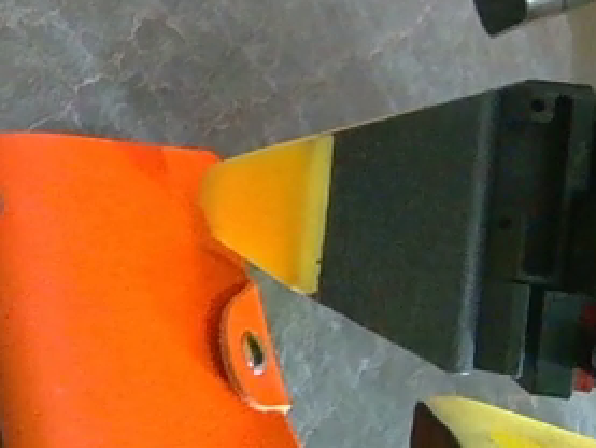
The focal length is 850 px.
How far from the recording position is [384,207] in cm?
18.0

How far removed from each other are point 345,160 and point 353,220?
0.013m

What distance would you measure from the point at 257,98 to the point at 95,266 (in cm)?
11.5

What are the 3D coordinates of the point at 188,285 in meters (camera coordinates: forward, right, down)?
(0.194, -0.025, 0.014)

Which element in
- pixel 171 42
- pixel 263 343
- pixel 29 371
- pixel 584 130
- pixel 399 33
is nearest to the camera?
pixel 29 371

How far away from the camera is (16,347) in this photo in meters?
0.157

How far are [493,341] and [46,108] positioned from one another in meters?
0.112

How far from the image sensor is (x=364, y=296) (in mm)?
183

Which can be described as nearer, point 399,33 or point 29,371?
point 29,371

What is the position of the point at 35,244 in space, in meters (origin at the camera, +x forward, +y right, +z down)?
(0.163, -0.052, 0.004)

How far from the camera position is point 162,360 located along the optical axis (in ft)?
0.592

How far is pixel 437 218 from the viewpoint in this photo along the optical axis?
0.587 feet

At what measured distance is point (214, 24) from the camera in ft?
0.865

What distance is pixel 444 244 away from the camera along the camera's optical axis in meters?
0.179

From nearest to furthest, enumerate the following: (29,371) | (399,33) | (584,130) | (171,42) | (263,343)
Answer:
(29,371), (584,130), (263,343), (171,42), (399,33)

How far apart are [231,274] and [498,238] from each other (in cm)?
6.4

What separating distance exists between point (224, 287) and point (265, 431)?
34mm

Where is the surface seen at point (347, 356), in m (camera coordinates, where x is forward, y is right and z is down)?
(0.273, 0.015, 0.040)

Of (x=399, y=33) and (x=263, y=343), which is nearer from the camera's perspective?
(x=263, y=343)

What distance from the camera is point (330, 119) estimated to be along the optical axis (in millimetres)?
309

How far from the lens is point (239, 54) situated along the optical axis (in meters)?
0.271

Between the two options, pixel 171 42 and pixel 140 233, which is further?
pixel 171 42

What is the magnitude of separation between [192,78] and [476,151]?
100 mm
